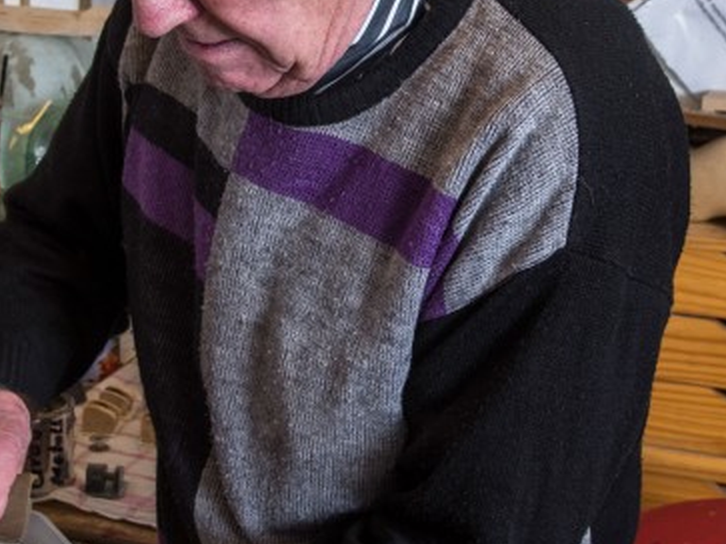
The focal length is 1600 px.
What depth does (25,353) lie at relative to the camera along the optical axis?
127cm

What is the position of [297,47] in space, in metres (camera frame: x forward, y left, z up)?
(0.98, 0.04, 0.14)

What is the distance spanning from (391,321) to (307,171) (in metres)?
0.12

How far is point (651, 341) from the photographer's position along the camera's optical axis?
1.01 m

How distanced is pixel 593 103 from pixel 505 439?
0.70 ft

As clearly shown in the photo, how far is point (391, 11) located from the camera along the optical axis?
1.02 m

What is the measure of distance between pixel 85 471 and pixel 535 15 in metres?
0.82

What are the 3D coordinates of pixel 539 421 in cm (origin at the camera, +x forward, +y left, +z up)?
(95, -10, -9)

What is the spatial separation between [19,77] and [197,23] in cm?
124

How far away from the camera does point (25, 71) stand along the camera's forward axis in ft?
7.06

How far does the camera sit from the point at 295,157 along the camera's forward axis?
106 cm

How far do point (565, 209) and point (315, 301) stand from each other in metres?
0.19

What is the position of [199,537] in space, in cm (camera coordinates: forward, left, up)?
(120, 12, -20)

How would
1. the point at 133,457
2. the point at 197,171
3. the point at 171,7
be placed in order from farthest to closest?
1. the point at 133,457
2. the point at 197,171
3. the point at 171,7

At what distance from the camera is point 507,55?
1.00 m

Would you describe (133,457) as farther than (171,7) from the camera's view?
Yes

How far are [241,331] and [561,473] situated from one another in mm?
251

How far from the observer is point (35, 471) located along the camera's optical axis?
1.63 meters

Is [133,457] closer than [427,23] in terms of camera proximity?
No

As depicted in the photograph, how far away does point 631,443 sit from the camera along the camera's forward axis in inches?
42.6

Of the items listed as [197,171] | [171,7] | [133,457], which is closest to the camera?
[171,7]

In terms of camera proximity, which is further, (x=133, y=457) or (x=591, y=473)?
(x=133, y=457)

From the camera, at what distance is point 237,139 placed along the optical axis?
1.10 m
